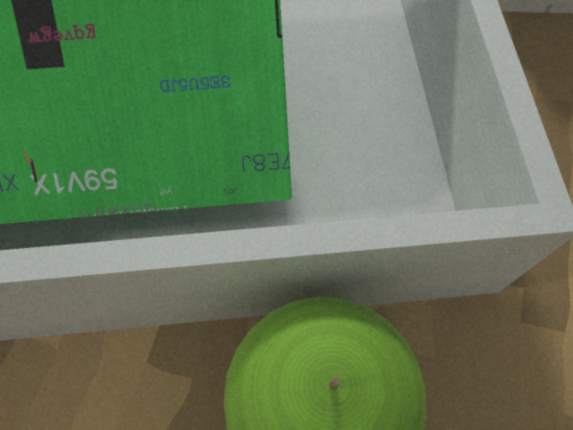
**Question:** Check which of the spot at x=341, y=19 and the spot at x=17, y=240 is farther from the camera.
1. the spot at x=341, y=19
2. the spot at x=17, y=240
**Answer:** 1. the spot at x=341, y=19

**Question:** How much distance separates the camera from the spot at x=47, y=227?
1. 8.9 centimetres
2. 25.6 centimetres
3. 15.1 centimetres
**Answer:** 2. 25.6 centimetres

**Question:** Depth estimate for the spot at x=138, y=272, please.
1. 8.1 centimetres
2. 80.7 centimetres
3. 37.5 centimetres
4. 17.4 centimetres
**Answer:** 4. 17.4 centimetres

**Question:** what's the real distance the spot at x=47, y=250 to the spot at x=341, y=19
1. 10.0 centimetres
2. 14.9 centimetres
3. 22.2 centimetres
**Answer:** 3. 22.2 centimetres

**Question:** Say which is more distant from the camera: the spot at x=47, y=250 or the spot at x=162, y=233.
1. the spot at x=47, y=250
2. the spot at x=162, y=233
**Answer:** 2. the spot at x=162, y=233

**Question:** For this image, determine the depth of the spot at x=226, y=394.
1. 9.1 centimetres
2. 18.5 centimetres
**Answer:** 2. 18.5 centimetres

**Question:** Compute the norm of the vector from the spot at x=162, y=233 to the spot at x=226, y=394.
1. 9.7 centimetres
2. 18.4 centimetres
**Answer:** 1. 9.7 centimetres

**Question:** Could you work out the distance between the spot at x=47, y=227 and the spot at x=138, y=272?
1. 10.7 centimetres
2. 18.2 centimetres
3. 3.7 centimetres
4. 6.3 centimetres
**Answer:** 1. 10.7 centimetres

